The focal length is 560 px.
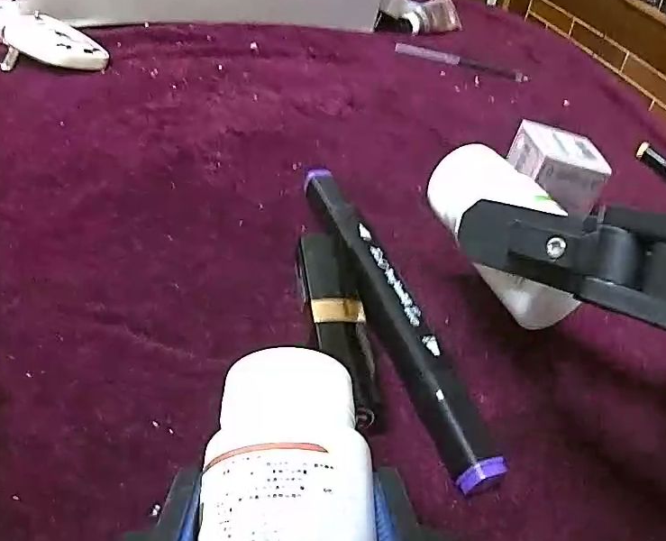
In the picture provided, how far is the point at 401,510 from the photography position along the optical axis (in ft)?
0.316

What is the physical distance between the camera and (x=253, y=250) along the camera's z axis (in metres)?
0.206

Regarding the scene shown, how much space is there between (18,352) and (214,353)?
62 mm

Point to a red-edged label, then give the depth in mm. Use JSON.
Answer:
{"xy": [287, 530], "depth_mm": 86}

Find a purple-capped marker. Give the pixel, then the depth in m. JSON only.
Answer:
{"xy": [401, 323], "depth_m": 0.174}

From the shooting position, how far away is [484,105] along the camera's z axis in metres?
0.379

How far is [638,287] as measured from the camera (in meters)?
0.083

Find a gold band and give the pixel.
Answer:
(337, 313)

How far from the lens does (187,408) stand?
14.9cm

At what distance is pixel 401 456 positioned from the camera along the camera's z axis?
0.153 metres

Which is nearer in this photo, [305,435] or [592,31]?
[305,435]

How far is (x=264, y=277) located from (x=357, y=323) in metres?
0.046

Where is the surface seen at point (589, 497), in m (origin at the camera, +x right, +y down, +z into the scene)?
(0.085, 0.069, 0.154)

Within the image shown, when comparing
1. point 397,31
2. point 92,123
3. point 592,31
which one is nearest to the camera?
point 92,123

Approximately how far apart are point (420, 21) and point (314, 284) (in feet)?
1.236

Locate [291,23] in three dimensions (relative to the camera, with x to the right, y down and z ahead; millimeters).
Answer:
(-29, -199, 413)

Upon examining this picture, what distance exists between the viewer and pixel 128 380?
151 millimetres

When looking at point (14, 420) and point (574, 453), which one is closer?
point (14, 420)

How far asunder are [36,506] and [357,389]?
0.301 ft

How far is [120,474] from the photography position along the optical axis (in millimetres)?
129
